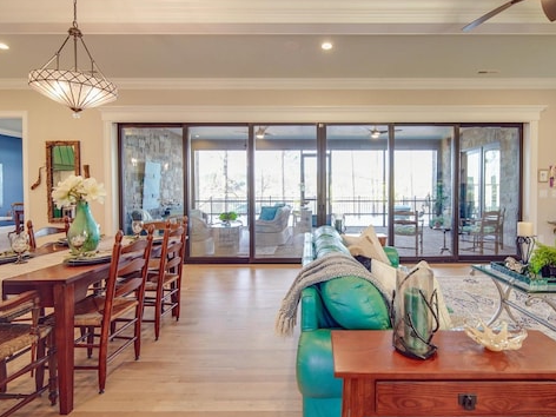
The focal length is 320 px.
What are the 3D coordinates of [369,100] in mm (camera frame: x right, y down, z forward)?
(1482, -1735, 5011)

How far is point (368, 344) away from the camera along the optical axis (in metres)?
1.22

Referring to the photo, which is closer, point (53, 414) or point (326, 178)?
point (53, 414)

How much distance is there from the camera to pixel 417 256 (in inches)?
213

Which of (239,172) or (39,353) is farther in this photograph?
(239,172)

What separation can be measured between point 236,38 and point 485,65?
341 cm

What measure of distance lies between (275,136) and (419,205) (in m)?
2.77

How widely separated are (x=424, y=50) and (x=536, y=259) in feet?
9.07

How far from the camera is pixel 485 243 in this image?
5.29 metres

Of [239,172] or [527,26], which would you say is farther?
[239,172]

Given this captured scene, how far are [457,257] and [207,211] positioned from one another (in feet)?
14.3

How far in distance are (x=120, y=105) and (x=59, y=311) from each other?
423cm

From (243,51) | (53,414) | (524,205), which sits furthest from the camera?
(524,205)

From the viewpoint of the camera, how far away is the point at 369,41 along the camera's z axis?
3.59 metres

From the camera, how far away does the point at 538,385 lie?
0.97 meters

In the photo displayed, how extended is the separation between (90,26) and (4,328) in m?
2.64

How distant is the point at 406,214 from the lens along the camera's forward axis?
5.43 meters

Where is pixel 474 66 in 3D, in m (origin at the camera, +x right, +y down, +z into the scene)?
(2.78, -2.01, 4.23)

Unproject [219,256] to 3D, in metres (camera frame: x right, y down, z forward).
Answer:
(-0.96, 0.80, 5.73)

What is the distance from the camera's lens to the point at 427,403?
1.02m

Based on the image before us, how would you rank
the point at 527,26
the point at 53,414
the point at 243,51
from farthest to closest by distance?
the point at 243,51, the point at 527,26, the point at 53,414

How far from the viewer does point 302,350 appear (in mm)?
1403

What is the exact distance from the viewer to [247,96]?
521cm
